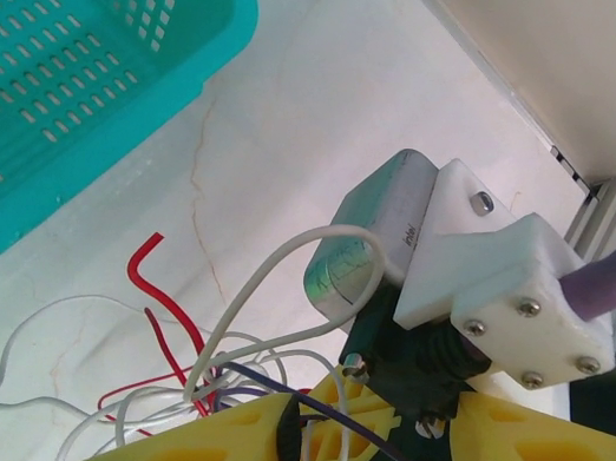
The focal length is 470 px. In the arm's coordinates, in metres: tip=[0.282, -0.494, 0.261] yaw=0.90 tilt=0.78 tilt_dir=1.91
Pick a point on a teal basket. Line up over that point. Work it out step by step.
Teal basket: at (104, 47)
Going straight down, the gripper lands at: (207, 359)
Gap right in the picture ≈ -0.074 m
Gap up in the picture ≈ 0.196 m
Picture right, in the arm's axes = (cos(yaw), sin(yaw)) = (cos(0.90), sin(0.90)) = (0.622, 0.783)
Picture up, in the arm's axes = (-sin(yaw), cos(yaw)) = (-0.783, 0.622)
Move = gap right × picture right + gap up × picture up = -0.074 × (0.622, 0.783) + 0.196 × (-0.783, 0.622) = (-0.199, 0.064) m
New position = tip + move = (0.282, -0.494) + (-0.199, 0.064) = (0.083, -0.430) m
Distance to move = √((-0.199)² + 0.064²) = 0.209 m
Lined up already (within 0.02 m)? 0.209 ≥ 0.02, so no
